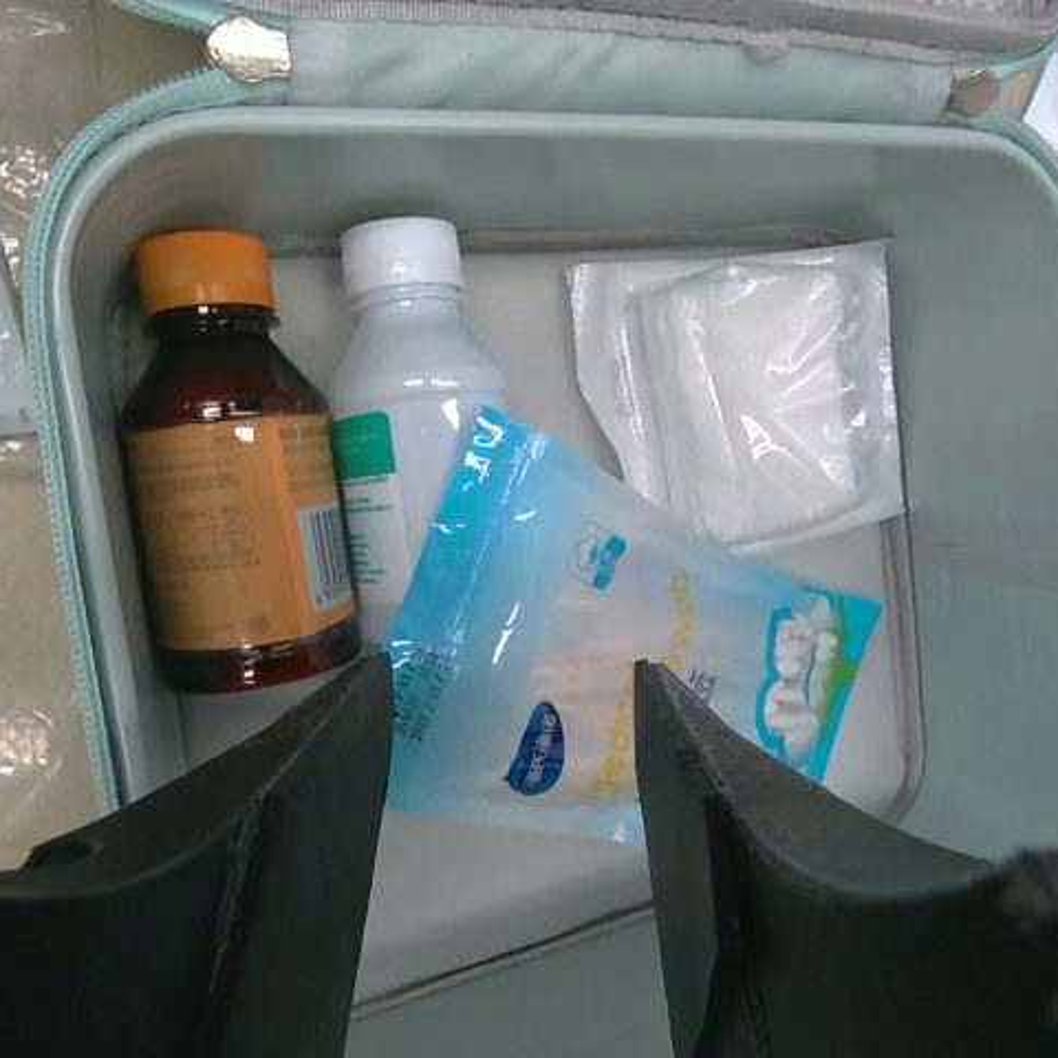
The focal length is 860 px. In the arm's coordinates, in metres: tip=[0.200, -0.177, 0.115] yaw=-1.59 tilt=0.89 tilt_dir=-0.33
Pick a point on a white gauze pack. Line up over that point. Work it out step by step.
White gauze pack: at (732, 375)
Going straight down, the gripper lands at: (438, 640)
Error right in the image ≈ 0.094 m
Error up in the image ≈ 0.071 m
Image right, in the arm's axes = (cos(yaw), sin(yaw)) = (cos(-1.59), sin(-1.59)) = (-0.019, -1.000)
Image up, in the arm's axes = (-sin(yaw), cos(yaw)) = (1.000, -0.019)
Move = error right * image right + error up * image up = 0.094 * (-0.019, -1.000) + 0.071 * (1.000, -0.019) = (0.069, -0.095) m
New position = tip + move = (0.200, -0.177) + (0.069, -0.095) = (0.269, -0.272) m
Distance to move = sqrt(0.069^2 + (-0.095)^2) = 0.117 m
Lined up to begin with (within 0.02 m)? 0.117 >= 0.02, so no
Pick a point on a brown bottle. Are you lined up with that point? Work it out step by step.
Brown bottle: at (223, 424)
Going straight down, the gripper lands at: (438, 640)
Error right in the image ≈ -0.047 m
Error up in the image ≈ 0.047 m
Image right, in the arm's axes = (cos(yaw), sin(yaw)) = (cos(-1.59), sin(-1.59)) = (-0.019, -1.000)
Image up, in the arm's axes = (-sin(yaw), cos(yaw)) = (1.000, -0.019)
Move = error right * image right + error up * image up = -0.047 * (-0.019, -1.000) + 0.047 * (1.000, -0.019) = (0.048, 0.046) m
New position = tip + move = (0.200, -0.177) + (0.048, 0.046) = (0.248, -0.131) m
Distance to move = sqrt(0.048^2 + 0.046^2) = 0.066 m
Lined up (within 0.02 m)? 0.066 >= 0.02, so no
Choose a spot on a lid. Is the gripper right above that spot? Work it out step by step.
Lid: at (184, 265)
Going straight down, the gripper lands at: (438, 640)
Error right in the image ≈ -0.055 m
Error up in the image ≈ 0.082 m
Image right, in the arm's axes = (cos(yaw), sin(yaw)) = (cos(-1.59), sin(-1.59)) = (-0.019, -1.000)
Image up, in the arm's axes = (-sin(yaw), cos(yaw)) = (1.000, -0.019)
Move = error right * image right + error up * image up = -0.055 * (-0.019, -1.000) + 0.082 * (1.000, -0.019) = (0.083, 0.053) m
New position = tip + move = (0.200, -0.177) + (0.083, 0.053) = (0.283, -0.124) m
Distance to move = sqrt(0.083^2 + 0.053^2) = 0.098 m
Lined up (within 0.02 m)? 0.098 >= 0.02, so no
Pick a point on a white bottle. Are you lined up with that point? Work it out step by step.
White bottle: at (415, 384)
Going straight down, the gripper lands at: (438, 640)
Error right in the image ≈ -0.005 m
Error up in the image ≈ 0.058 m
Image right, in the arm's axes = (cos(yaw), sin(yaw)) = (cos(-1.59), sin(-1.59)) = (-0.019, -1.000)
Image up, in the arm's axes = (-sin(yaw), cos(yaw)) = (1.000, -0.019)
Move = error right * image right + error up * image up = -0.005 * (-0.019, -1.000) + 0.058 * (1.000, -0.019) = (0.058, 0.004) m
New position = tip + move = (0.200, -0.177) + (0.058, 0.004) = (0.258, -0.173) m
Distance to move = sqrt(0.058^2 + 0.004^2) = 0.058 m
Lined up (within 0.02 m)? 0.058 >= 0.02, so no
